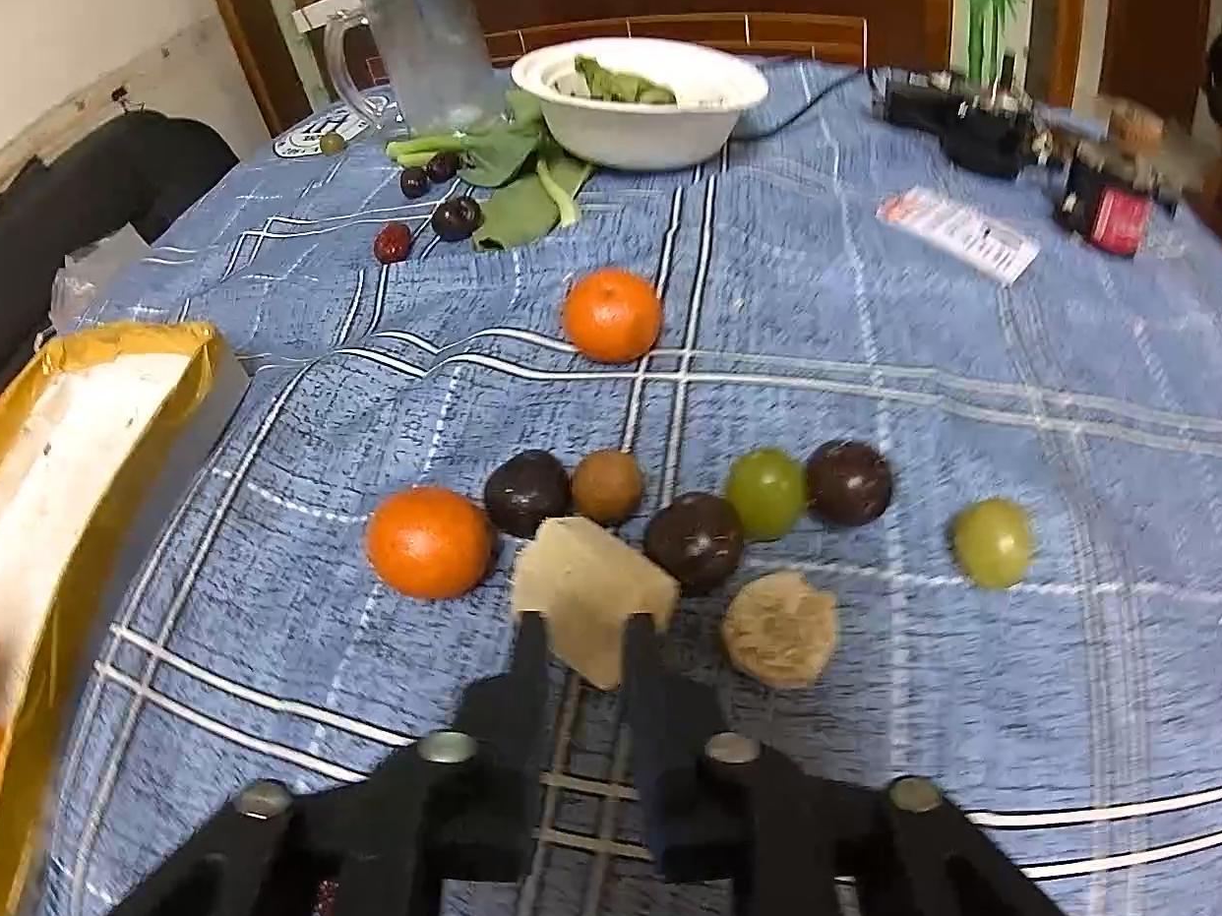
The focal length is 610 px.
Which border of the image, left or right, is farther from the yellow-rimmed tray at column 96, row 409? right
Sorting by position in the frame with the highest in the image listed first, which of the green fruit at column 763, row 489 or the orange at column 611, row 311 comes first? the orange
